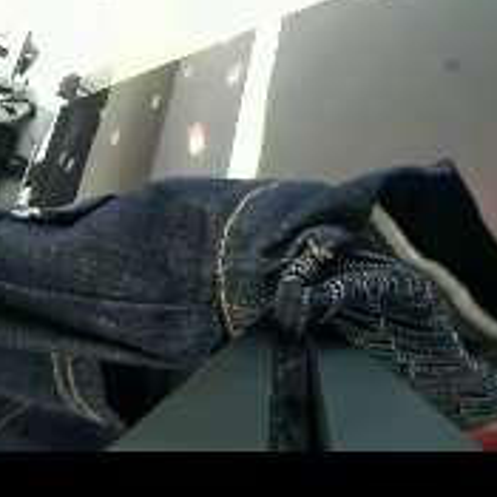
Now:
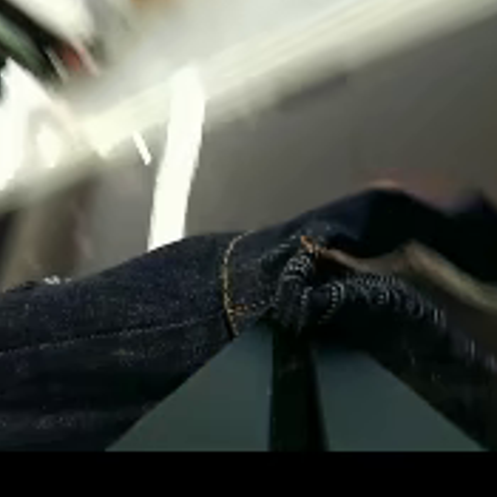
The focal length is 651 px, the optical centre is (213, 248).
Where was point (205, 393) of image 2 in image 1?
on the gripper
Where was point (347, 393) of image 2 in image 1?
on the gripper
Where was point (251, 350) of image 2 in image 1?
on the gripper
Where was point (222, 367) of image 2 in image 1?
on the gripper
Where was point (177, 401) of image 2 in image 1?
on the gripper
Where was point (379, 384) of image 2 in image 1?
on the gripper
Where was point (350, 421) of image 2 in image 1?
on the gripper
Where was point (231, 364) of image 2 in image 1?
on the gripper
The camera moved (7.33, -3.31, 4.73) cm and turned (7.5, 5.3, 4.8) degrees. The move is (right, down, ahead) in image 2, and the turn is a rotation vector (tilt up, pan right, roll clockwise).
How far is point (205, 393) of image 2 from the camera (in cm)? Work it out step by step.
In image 1: it moves with the camera, so can't triangulate
Depth ≈ 11.1 cm
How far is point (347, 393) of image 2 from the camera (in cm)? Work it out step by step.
In image 1: it moves with the camera, so can't triangulate
Depth ≈ 11.8 cm
